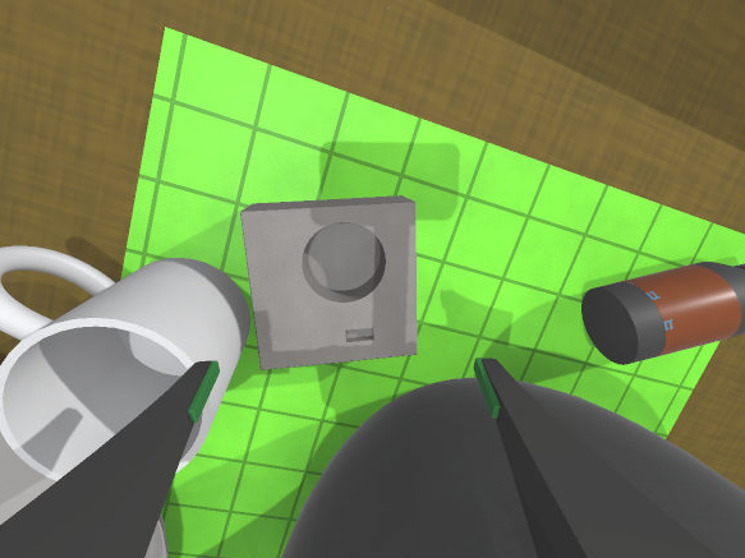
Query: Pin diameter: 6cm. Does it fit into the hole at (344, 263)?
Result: no
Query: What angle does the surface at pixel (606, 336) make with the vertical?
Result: 0 degrees
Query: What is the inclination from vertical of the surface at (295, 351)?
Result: 90 degrees
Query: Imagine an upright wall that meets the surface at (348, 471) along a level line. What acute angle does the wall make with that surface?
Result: 15 degrees
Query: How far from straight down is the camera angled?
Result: 20 degrees
